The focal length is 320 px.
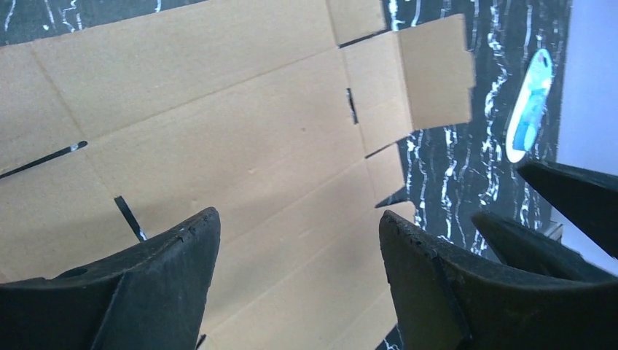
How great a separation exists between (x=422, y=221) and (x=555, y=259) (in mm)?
200

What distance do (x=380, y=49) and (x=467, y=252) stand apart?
21.0 cm

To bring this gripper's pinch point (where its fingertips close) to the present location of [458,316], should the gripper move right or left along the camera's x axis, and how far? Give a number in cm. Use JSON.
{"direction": "right", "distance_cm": 3.9}

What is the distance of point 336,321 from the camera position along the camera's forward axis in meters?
0.28

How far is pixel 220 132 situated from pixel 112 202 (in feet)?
0.23

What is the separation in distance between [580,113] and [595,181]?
50.7cm

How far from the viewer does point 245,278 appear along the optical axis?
221 mm

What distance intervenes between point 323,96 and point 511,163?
14.03 inches

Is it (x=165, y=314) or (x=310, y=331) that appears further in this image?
(x=310, y=331)

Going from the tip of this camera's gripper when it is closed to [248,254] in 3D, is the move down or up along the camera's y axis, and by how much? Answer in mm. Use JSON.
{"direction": "down", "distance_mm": 36}

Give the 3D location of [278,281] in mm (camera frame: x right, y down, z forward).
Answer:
(-19, 78, 238)

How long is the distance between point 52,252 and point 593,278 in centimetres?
24.4

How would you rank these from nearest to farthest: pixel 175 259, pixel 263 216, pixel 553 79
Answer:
pixel 175 259 → pixel 263 216 → pixel 553 79

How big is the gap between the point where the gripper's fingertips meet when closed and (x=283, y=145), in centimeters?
8.3

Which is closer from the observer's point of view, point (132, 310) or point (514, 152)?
point (132, 310)

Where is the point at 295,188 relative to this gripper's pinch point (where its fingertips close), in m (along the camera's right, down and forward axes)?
(-0.003, -0.010, 0.084)

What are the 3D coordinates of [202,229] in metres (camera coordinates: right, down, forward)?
(-0.039, 0.020, 0.122)

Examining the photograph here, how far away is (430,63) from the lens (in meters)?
0.26

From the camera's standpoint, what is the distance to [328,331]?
0.28 metres

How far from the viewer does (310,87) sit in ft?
0.74

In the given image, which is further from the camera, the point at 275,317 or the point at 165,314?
the point at 275,317

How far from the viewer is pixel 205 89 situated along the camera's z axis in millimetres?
184

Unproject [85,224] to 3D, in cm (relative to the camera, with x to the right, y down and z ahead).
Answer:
(-11.2, 2.4, 16.0)

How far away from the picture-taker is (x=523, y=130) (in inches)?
16.58

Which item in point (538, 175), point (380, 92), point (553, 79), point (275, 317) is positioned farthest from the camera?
point (553, 79)

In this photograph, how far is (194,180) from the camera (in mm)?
189

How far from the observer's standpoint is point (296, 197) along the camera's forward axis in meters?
0.23
